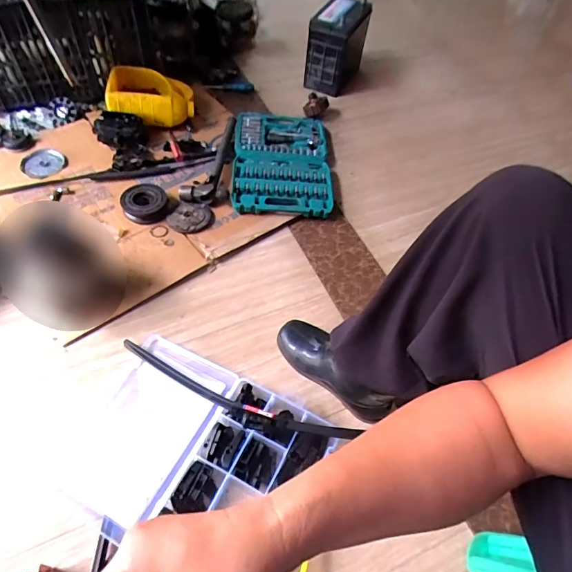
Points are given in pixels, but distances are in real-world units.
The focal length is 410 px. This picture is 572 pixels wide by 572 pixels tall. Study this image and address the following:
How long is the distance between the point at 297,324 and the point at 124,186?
22.48 inches

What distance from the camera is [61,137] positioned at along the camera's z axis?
1086mm

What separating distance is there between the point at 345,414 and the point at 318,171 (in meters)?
0.626

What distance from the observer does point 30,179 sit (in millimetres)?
998

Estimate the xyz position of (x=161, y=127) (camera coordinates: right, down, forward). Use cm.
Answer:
(-33.5, -42.5, 111.2)

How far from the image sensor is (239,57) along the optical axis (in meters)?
1.424

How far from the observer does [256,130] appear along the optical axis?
1.142m

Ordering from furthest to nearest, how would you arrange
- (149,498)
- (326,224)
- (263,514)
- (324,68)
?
1. (324,68)
2. (326,224)
3. (149,498)
4. (263,514)

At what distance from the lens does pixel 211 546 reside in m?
0.222

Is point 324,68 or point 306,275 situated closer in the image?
point 306,275

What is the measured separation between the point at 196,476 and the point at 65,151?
87.5 centimetres

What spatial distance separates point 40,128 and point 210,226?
1.946ft

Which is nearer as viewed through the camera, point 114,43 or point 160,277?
point 160,277

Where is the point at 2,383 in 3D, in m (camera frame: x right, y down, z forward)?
(-0.525, 0.181, 0.760)

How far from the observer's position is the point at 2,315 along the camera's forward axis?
813 millimetres

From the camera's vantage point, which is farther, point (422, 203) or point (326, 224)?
point (422, 203)

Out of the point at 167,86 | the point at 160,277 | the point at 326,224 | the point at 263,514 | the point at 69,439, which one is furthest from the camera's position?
the point at 167,86

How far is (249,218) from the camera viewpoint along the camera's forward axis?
98.6cm

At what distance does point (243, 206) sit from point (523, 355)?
2.356 ft

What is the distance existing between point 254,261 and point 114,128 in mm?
513

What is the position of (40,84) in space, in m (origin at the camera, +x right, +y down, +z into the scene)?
(-0.661, -0.542, 1.116)

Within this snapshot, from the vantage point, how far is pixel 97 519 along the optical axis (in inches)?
24.44

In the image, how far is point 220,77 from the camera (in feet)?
4.294
